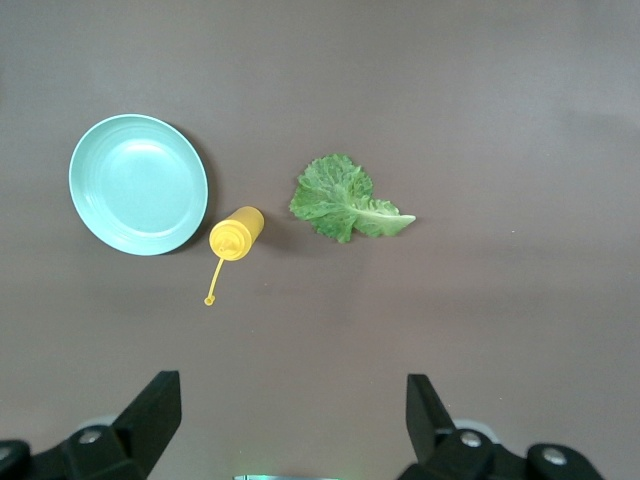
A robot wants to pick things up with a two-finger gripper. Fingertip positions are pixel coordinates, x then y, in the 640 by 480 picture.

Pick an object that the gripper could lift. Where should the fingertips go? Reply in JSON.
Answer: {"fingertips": [[214, 215], [253, 257]]}

